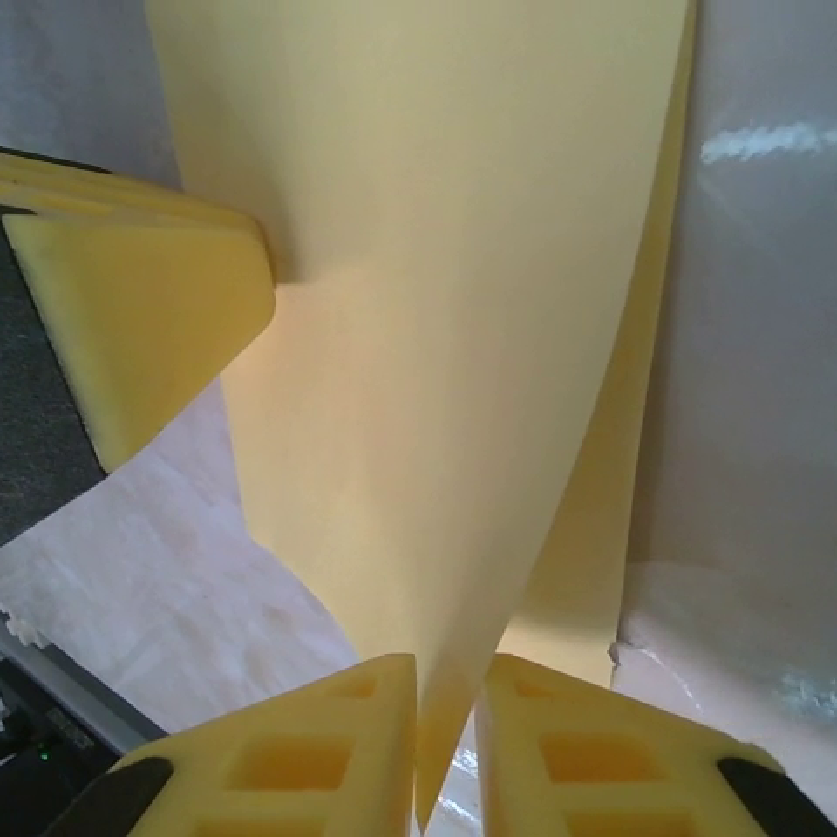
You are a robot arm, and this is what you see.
Question: what's the in-plane offset to the yellow sheet located at (445, 161) from the tool tip's line
Answer: 0.0 cm to the left, 6.4 cm up.

Question: Forward gap along the gripper's pointing direction between gripper tips and the yellow sheet located at (445, 161)?
Answer: 2.9 cm.

